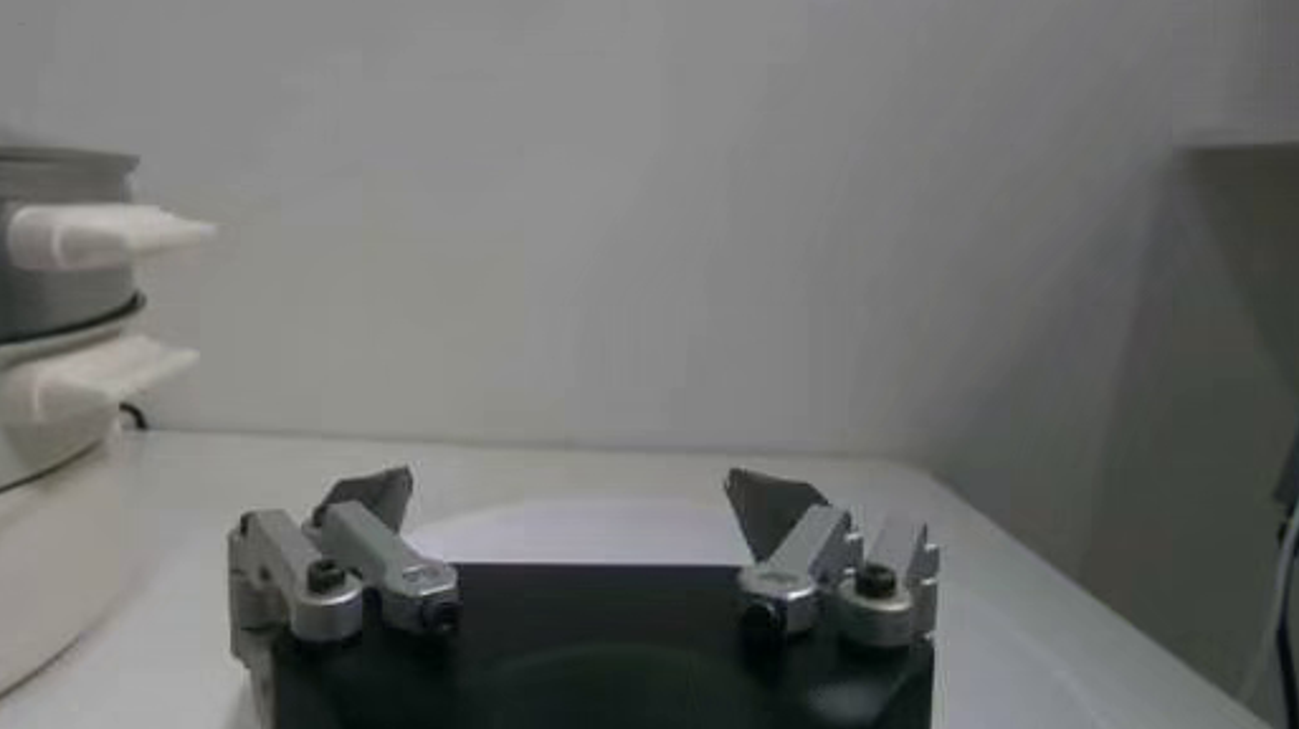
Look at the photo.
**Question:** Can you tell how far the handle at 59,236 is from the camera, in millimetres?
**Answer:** About 299 millimetres.

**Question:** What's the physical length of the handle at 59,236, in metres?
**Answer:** It measures roughly 0.087 metres.

